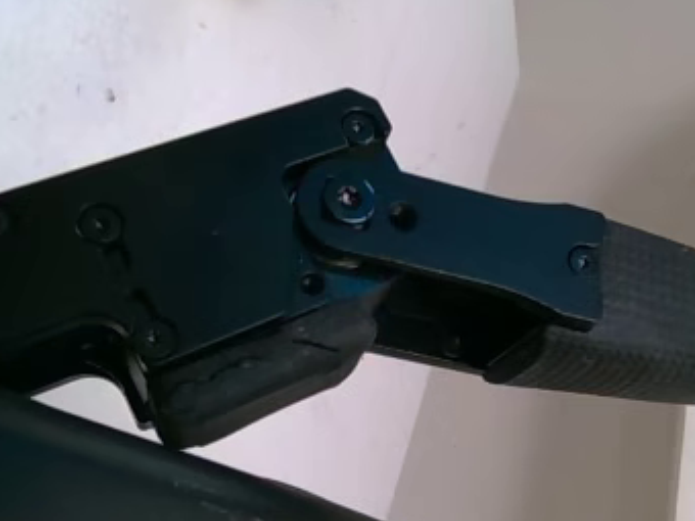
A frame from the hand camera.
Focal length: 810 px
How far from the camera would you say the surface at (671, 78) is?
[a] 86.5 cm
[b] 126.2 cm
a
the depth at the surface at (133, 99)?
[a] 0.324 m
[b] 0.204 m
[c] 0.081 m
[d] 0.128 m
a
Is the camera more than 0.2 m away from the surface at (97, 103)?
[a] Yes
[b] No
a
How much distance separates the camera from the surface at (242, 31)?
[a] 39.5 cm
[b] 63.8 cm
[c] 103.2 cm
a
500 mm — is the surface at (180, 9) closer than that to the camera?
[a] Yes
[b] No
a
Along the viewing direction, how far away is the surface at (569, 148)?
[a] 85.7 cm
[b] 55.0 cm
a
